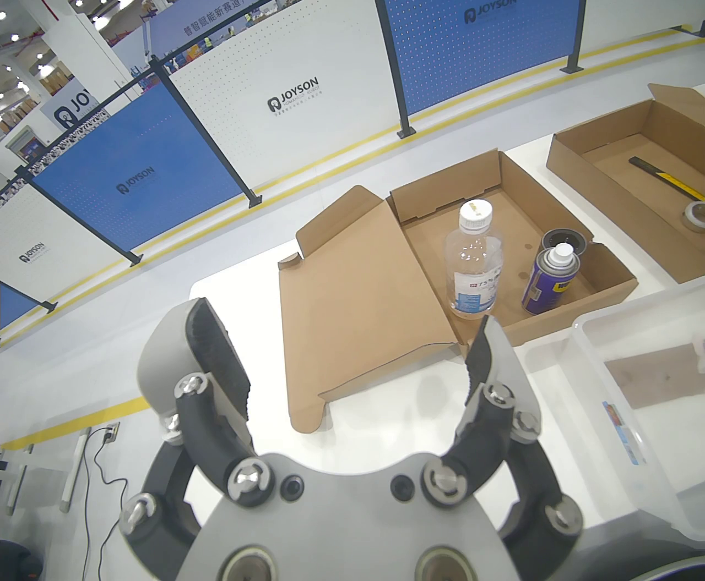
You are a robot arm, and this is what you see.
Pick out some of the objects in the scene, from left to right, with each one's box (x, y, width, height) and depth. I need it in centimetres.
1. brown cardboard box: [279, 151, 358, 281], 41.6 cm
2. clear plastic bottle: [444, 199, 59, 120], 28.0 cm
3. blue spray can: [522, 243, 58, 72], 28.6 cm
4. tape roll: [537, 228, 51, 28], 33.5 cm

